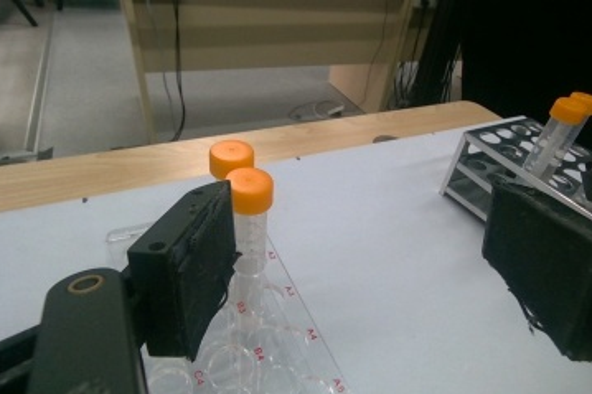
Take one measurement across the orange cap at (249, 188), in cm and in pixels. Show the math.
Real size ≈ 2.1 cm
Opposite edges: (249, 168), (249, 215)
Size in the image = 215 - 168 = 47 px
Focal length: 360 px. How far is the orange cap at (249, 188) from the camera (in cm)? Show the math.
Depth = focal length · real size / size in the image = 360 · 2.1 / 47 = 16.1 cm
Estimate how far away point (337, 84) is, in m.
2.29
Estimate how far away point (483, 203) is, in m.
0.33
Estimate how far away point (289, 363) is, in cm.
14.7
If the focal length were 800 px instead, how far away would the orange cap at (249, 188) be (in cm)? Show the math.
Depth = focal length · real size / size in the image = 800 · 2.1 / 47 = 35.7 cm
